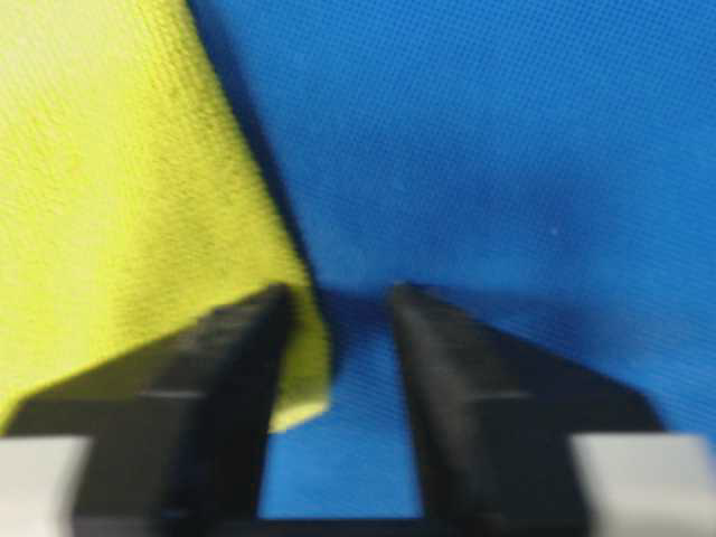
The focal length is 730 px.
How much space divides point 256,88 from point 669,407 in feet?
0.352

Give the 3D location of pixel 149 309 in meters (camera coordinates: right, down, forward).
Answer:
(-0.043, 0.006, 0.152)

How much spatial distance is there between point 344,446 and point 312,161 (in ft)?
0.203

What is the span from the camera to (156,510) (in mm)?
77

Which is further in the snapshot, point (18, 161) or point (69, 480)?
point (18, 161)

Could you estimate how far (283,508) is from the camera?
0.162m

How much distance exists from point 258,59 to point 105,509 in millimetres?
99

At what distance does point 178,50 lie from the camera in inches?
5.69

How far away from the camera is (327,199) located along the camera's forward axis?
151 millimetres

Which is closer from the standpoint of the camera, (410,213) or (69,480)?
(69,480)

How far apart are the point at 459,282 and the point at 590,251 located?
0.027 metres

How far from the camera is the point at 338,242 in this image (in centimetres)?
15.1

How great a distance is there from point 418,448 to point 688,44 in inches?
3.65

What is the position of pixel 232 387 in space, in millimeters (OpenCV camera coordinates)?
(-18, 16, 105)

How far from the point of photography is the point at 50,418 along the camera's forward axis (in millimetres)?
82

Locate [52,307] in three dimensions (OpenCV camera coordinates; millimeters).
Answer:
(-64, 6, 155)

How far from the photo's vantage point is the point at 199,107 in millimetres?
146

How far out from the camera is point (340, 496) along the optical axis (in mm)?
161

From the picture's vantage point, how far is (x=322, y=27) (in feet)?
0.476

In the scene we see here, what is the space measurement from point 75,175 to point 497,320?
92 millimetres
